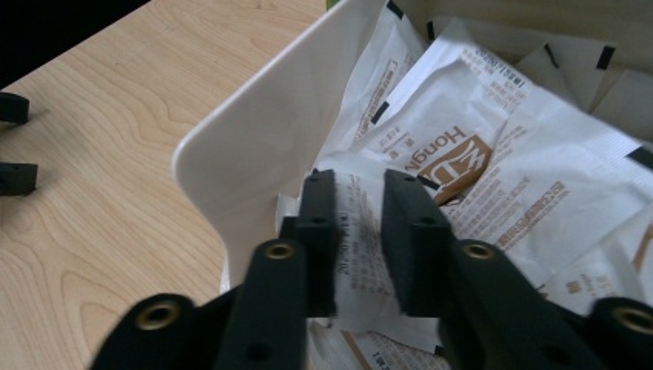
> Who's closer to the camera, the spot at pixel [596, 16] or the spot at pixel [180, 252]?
spot at pixel [596, 16]
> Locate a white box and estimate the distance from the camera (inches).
[254, 147], 4.1 in
